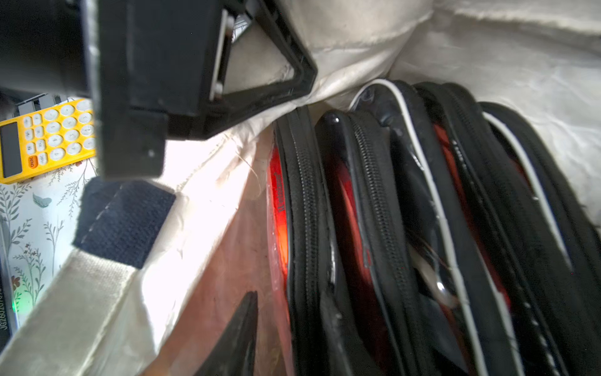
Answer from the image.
Query: If the gripper sweeps from the far left of the camera view to the far right, does it pass the yellow calculator seen at <47, 138> after or before passing its current position?
Result: before
Query: On a slide of this picture viewed from its reverse side, which way from the yellow calculator seen at <47, 138> is the black pouch seen at <322, 346>, right or left?
Result: left
Query: To touch the black pouch seen at <322, 346>, would the camera have to travel farther than the yellow calculator seen at <47, 138> is from it?
Result: no
Query: Scrolling through this picture from its upper end, which of the black pouch seen at <322, 346> or the yellow calculator seen at <47, 138> do you come across first?
Result: the yellow calculator
